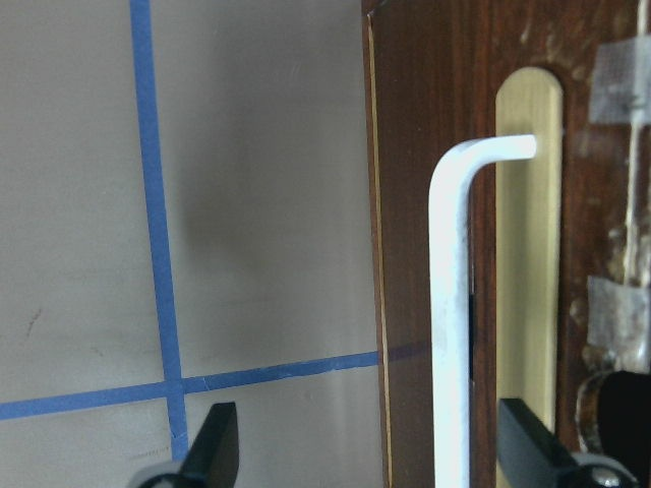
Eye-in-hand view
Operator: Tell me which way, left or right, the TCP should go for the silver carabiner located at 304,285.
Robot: Not visible
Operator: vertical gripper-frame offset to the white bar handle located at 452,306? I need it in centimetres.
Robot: 3.9 cm up
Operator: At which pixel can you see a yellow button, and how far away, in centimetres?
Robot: Not visible
